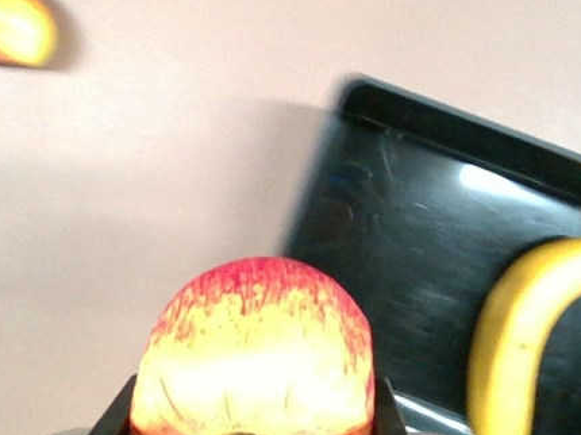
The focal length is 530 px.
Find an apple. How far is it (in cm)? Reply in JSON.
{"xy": [251, 410], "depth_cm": 12.4}
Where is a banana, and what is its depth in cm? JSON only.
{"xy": [564, 268], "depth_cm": 35.9}
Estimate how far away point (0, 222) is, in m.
0.425
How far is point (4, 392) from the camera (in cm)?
44.1
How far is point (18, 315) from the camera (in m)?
0.432
